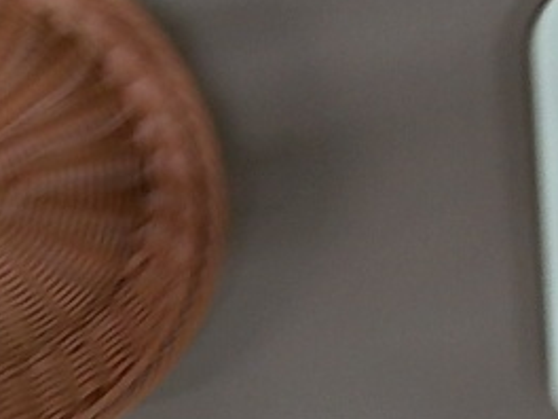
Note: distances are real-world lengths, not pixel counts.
The distance separating the spot at pixel (233,269) and the spot at pixel (36,149) is roughly 0.13 m.
The estimated depth of the spot at pixel (233,269) from the camera is 0.46 m.
The spot at pixel (239,34) sits 0.41 m from the camera.
The estimated depth of the spot at pixel (144,229) from the camera is 0.43 m.
Of the spot at pixel (506,341) and the spot at pixel (36,149), nearest the camera position is the spot at pixel (36,149).
From where the picture was taken, the spot at pixel (535,280) is about 0.48 m away.
